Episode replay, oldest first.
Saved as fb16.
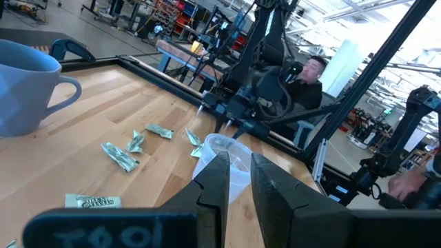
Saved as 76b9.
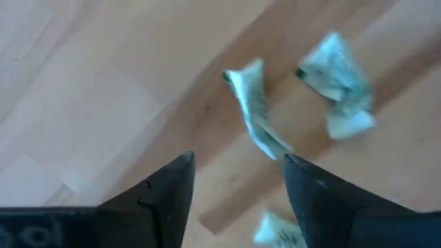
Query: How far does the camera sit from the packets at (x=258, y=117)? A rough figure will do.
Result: That's 121 mm.
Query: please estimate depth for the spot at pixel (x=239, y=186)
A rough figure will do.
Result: Estimated at 146 mm.
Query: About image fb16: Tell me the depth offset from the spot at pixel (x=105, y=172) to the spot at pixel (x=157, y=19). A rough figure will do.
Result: It's 4313 mm farther away.
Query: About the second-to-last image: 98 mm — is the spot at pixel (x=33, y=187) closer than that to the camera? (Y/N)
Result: N.
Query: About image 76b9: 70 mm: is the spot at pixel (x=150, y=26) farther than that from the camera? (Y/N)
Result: Y.
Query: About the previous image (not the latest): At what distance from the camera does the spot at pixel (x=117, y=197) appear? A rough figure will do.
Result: Close to 283 mm.
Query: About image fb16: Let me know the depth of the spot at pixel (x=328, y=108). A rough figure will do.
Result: I'd estimate 759 mm.
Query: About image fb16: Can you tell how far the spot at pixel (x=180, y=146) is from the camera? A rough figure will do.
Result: 473 mm, roughly.
